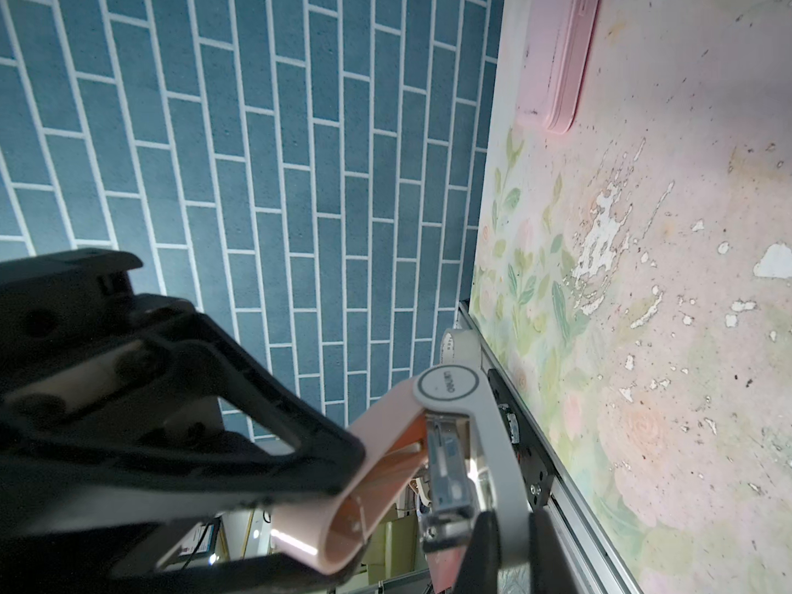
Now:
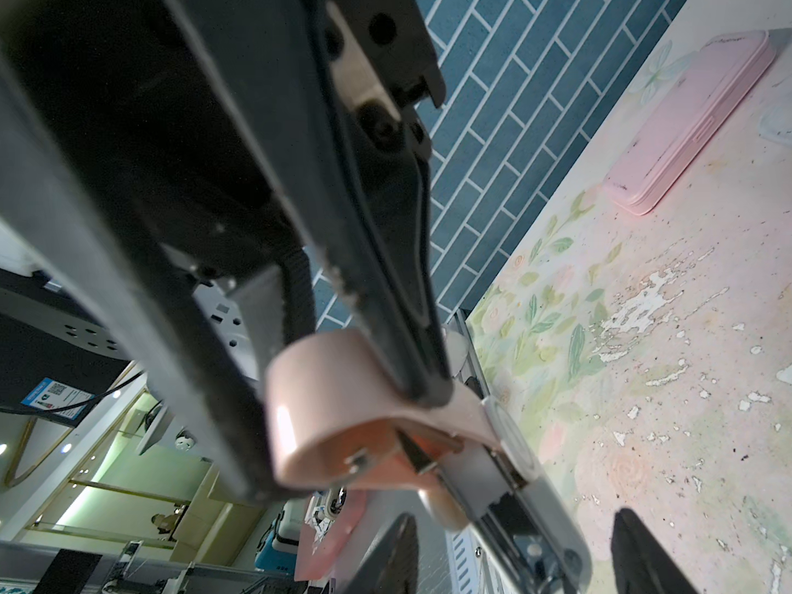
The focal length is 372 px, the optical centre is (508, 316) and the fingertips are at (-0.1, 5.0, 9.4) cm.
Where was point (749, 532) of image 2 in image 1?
[778, 468]
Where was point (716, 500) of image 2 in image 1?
[734, 439]
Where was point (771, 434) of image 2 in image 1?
[769, 347]
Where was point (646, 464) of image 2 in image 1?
[658, 416]
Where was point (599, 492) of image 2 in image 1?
[627, 457]
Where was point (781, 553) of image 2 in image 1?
out of view
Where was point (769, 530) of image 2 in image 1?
out of view
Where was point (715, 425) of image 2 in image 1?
[709, 353]
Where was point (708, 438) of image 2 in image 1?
[706, 370]
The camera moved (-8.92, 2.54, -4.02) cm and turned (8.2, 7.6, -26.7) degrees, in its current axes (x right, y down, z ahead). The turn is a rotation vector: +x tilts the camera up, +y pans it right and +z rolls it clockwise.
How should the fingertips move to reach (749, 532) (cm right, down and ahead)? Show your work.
Same point in image 1: (778, 468)
Lens distortion: small
With the camera's turn undone = (778, 468) rotated by (-8.2, -7.6, 26.7) degrees = (623, 619)
Parallax in x = 623 − 749 = -126 px
Pixels from centre = 623 − 508 = 115 px
Depth = (focal length × move right − pixels from centre × move ahead) ÷ parallax = (372 × (-8.92) − 115 × (-4.02)) ÷ (-126) = (-3318.24 − (-462.3)) ÷ (-126) = -2855.94 ÷ (-126) = 22.7 cm
Right of the camera ≈ 14.7 cm
Down from the camera ≈ 12.3 cm
Offset = (right, down, depth) − fingertips = (14.7, 12.3, 22.7) − (-0.1, 5.0, 9.4) = (14.8, 7.3, 13.3) cm
If I closed now, would that point be between the fingertips? no
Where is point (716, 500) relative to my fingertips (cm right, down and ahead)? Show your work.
Same point in image 1: (734, 439)
Lens distortion: small
With the camera's turn undone = (734, 439) rotated by (-8.2, -7.6, 26.7) degrees = (596, 572)
Parallax in x = 596 − 716 = -120 px
Pixels from centre = 596 − 508 = 88 px
Depth = (focal length × move right − pixels from centre × move ahead) ÷ parallax = (372 × (-8.92) − 88 × (-4.02)) ÷ (-120) = (-3318.24 − (-353.76)) ÷ (-120) = -2964.48 ÷ (-120) = 24.7 cm
Right of the camera ≈ 13.7 cm
Down from the camera ≈ 11.4 cm
Offset = (right, down, depth) − fingertips = (13.7, 11.4, 24.7) − (-0.1, 5.0, 9.4) = (13.8, 6.4, 15.3) cm
If I closed now, would that point be between the fingertips? no
